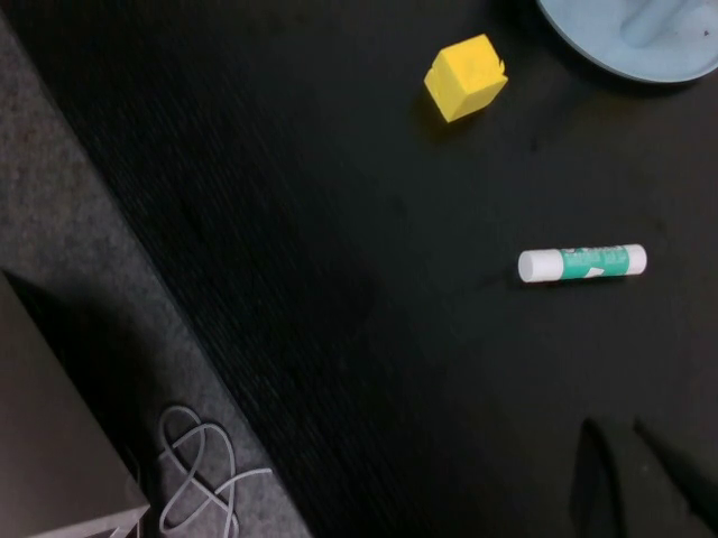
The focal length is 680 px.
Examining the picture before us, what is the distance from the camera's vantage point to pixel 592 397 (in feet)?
1.440

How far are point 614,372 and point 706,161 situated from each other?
0.188 metres

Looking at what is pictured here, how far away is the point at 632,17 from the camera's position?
52.4cm

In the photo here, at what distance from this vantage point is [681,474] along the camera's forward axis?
9.4cm

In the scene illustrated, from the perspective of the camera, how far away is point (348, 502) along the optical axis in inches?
15.00

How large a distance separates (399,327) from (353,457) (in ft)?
0.269

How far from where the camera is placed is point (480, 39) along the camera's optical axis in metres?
0.444

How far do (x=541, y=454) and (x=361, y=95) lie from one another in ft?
0.834

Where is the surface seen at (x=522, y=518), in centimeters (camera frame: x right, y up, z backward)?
(10.2, -14.4, -40.5)

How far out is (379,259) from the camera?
1.383ft

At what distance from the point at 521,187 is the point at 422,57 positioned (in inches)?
4.39

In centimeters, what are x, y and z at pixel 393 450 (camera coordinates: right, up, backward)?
(2.5, -10.1, -39.4)

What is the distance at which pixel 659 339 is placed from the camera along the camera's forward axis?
46.4 cm

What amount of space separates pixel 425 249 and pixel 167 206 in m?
0.160

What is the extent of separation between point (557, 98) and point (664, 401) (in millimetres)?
225

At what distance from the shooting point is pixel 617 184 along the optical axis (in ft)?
1.608

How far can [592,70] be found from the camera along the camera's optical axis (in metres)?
0.513

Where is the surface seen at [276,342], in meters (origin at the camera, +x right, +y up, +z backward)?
(-0.043, -0.039, -0.392)
